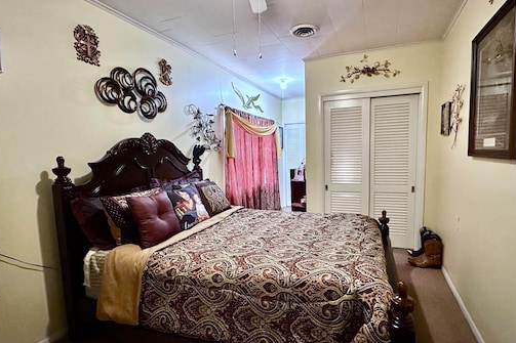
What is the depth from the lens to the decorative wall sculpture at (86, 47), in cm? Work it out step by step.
Edges: (86, 24), (87, 63)
Physical span across the view ≈ 31.0 cm
Span in the image = √((87 − 86)² + (63 − 24)²) = 39 px
Focal length ≈ 280 px
Depth = focal length × physical span ÷ span in the image = 280 × 31.0 ÷ 39 = 222.6 cm
